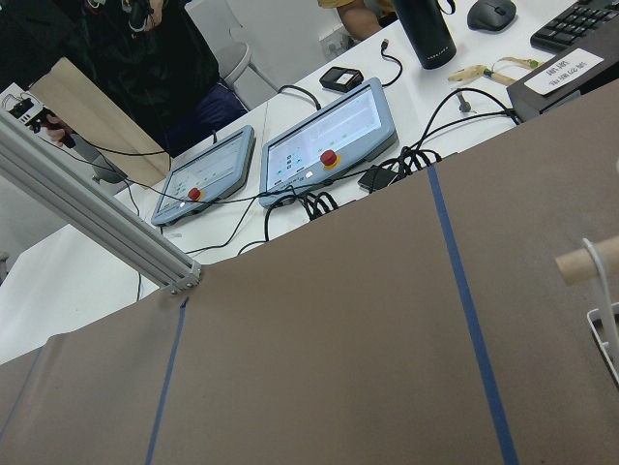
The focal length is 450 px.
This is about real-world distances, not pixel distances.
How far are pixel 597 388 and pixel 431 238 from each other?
210 mm

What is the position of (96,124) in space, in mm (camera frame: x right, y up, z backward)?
(-581, 288, -1210)

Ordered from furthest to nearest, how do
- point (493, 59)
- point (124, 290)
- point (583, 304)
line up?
point (124, 290) > point (493, 59) > point (583, 304)

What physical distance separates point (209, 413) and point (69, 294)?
890mm

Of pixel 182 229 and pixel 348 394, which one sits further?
pixel 182 229

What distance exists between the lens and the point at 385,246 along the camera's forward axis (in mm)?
513

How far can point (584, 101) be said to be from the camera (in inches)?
18.71

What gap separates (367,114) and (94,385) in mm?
651

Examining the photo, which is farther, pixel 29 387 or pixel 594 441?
pixel 29 387

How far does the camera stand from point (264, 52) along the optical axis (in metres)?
2.386

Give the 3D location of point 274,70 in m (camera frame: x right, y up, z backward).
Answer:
(-0.200, 0.882, -2.456)

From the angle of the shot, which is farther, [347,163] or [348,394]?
[347,163]

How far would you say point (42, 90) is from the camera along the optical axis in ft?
3.741

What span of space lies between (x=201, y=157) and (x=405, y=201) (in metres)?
0.791

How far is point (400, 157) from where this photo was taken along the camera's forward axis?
0.619m

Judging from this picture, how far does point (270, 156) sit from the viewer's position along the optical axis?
3.198 feet

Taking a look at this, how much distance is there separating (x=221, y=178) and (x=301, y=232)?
479 millimetres

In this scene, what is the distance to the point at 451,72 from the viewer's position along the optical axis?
828 mm

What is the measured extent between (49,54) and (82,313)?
64.5 cm

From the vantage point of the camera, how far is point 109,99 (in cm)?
125.1

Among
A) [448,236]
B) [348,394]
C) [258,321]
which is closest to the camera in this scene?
[348,394]

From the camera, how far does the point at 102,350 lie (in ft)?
2.385

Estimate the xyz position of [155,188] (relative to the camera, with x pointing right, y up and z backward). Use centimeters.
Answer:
(-45.9, 12.6, -132.2)
